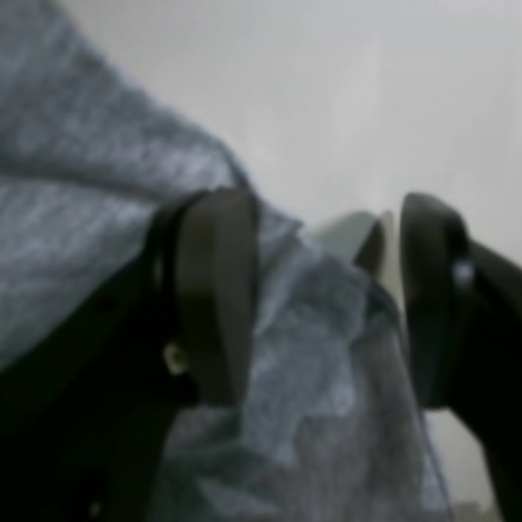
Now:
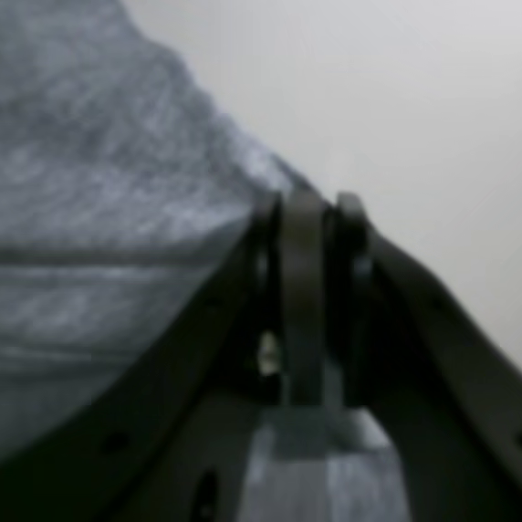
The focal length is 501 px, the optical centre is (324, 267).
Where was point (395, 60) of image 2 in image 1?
out of view
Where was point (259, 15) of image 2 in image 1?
[407, 22]
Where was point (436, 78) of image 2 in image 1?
out of view
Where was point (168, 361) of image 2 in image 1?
on the gripper
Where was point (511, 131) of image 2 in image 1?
out of view
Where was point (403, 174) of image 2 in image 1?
out of view
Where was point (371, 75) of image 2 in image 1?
out of view
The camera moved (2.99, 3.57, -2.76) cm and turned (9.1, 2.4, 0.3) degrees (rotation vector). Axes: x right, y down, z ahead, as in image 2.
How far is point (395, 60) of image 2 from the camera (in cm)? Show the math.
Match in image 1: out of view, so can't triangulate
Depth by eye ~ 14.6 cm
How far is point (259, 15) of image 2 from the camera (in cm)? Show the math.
Match in image 1: (407, 22)
Lens distortion: small
Without the rotation = (407, 22) rotated by (-9.1, -2.4, -0.3) degrees = (380, 115)
Disparity in x = 380 - 259 = 121 px
Pixels from centre = 380 - 324 = 56 px
Depth = (focal length * move right - pixels from centre * move ahead) / disparity = (501 * 2.99 - 56 * (-2.76)) / 121 = (1497.99 - (-154.56)) / 121 = 1652.55 / 121 = 13.7 cm
